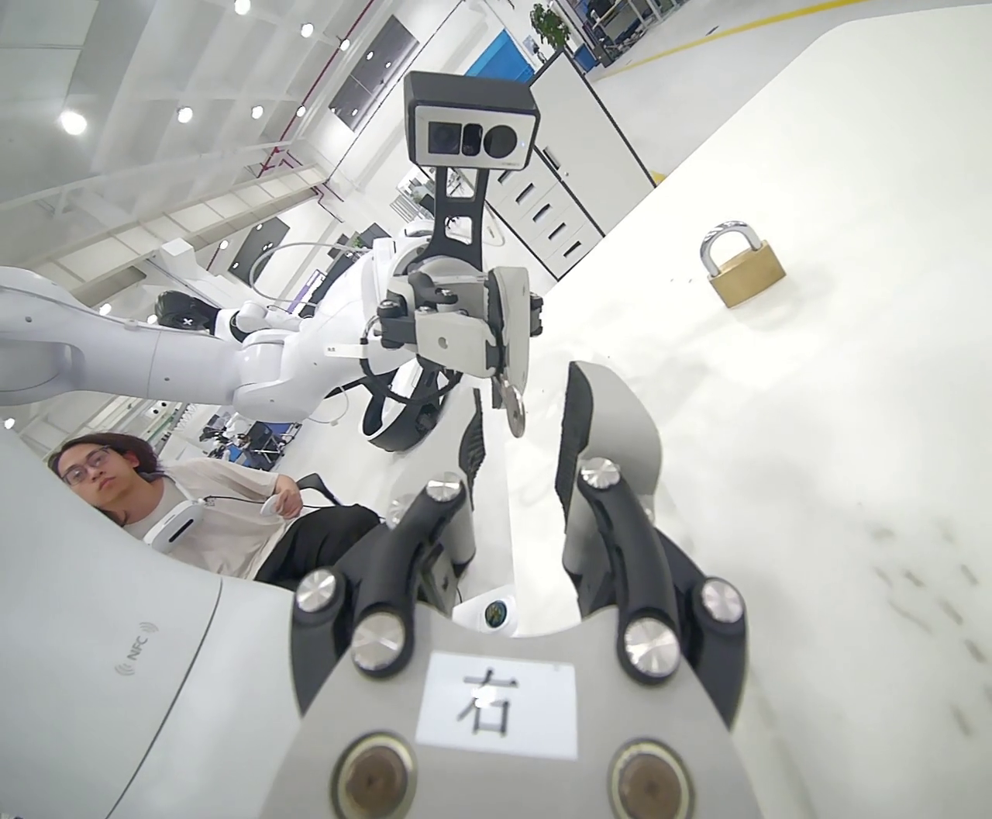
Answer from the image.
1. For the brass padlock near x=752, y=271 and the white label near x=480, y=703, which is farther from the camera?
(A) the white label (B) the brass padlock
B
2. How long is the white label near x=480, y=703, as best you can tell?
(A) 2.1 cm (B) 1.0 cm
A
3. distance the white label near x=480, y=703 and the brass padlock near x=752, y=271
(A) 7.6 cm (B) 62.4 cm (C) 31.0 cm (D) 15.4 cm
C
